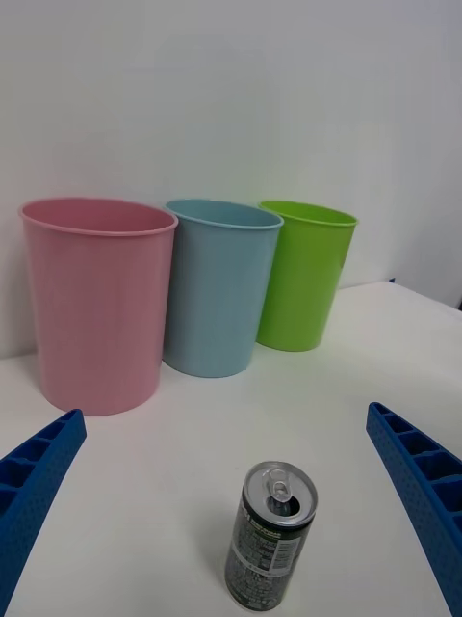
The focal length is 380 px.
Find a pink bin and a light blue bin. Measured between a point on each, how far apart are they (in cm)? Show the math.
Pink bin: at (100, 290), depth ≈ 37.4 cm
Light blue bin: at (220, 266), depth ≈ 46.7 cm
Gap across the image ≈ 12.2 cm
Depth gap = 46.7 - 37.4 = 9.3 cm
Straight-line distance = sqrt(gap across the image^2 + depth gap^2) = sqrt(12.2^2 + 9.3^2) = 15.3 cm
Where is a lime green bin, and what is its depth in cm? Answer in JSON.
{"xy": [310, 255], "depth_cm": 56.6}
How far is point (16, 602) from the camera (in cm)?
26.9
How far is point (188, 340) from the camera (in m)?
0.52
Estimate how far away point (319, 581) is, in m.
0.31
